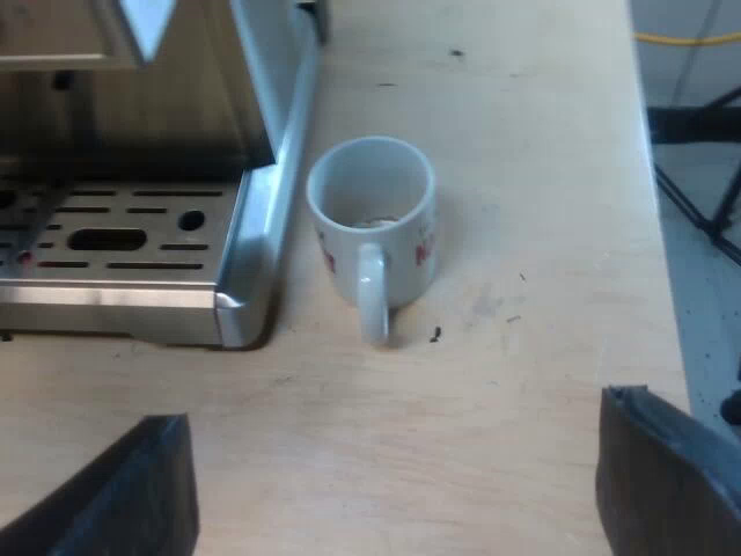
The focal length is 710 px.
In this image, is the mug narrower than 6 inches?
yep

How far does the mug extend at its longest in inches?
4.8

